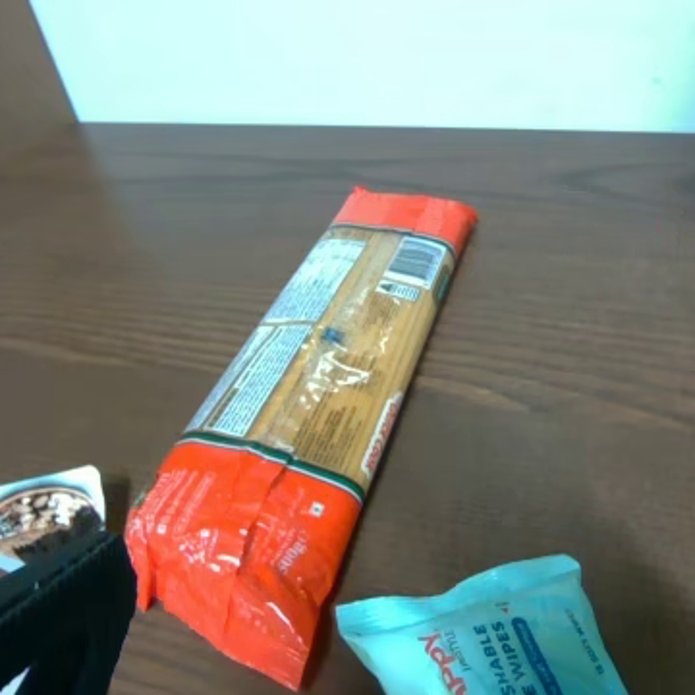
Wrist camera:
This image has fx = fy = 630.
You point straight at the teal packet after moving 2.1 centimeters to the right and 8.3 centimeters down.
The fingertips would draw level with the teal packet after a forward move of 5.6 centimeters.
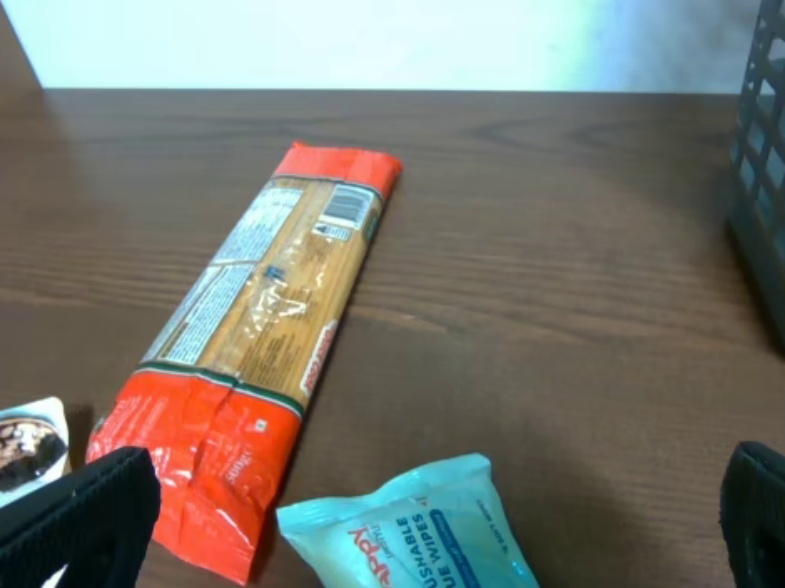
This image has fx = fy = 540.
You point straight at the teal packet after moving 0.3 centimeters to the right and 8.0 centimeters down.
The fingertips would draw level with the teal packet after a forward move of 5.4 centimeters.
